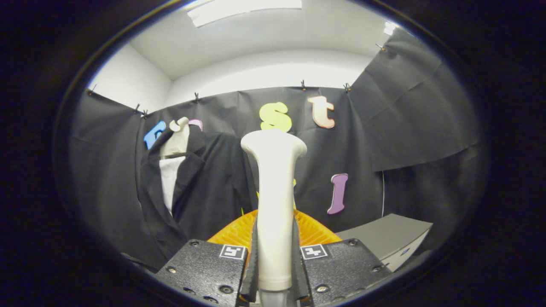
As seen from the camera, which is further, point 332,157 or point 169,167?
point 332,157

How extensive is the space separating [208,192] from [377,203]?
37.05 inches

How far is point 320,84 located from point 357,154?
25.31 inches

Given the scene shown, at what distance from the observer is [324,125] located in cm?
78.7

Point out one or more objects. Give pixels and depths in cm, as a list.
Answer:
- pale mannequin bust (176, 138): 35.5 cm
- orange ribbed basket (313, 232): 8.9 cm
- black suit jacket (200, 187): 29.7 cm
- white garment steamer (274, 200): 11.4 cm

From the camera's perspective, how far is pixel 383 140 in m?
0.638

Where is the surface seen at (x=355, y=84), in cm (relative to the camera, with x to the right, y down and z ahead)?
(57.7, -59.7, 74.4)

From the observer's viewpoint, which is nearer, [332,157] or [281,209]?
[281,209]

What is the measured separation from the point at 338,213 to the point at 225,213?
69.8 cm

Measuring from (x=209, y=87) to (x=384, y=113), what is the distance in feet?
4.683

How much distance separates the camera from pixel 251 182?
1.200 ft

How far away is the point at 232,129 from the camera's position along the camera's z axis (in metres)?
0.820

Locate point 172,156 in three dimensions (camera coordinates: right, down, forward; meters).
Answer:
(-0.324, 0.003, 0.337)

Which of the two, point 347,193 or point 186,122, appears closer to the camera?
point 186,122

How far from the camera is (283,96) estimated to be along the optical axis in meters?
0.860

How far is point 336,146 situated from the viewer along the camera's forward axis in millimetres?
770

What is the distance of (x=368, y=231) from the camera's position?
0.365m

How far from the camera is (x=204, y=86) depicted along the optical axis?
1.051 m
